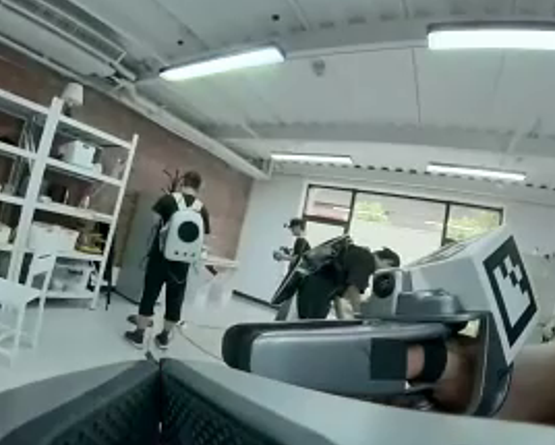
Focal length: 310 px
Of the spot at pixel x=34, y=191 and the spot at pixel x=357, y=131, which is a longer way from the camera?
=> The spot at pixel x=357, y=131.
Need to know how much deeper the spot at pixel x=375, y=139 is than the spot at pixel x=104, y=143. In metres, please. Round it.
=> Roughly 1.3 m.
whats closer to the camera the spot at pixel x=195, y=85 or the spot at pixel x=224, y=214
=> The spot at pixel x=195, y=85.
So is the spot at pixel x=164, y=147 further from the camera than 12 m, would you say? True or false?
=> false
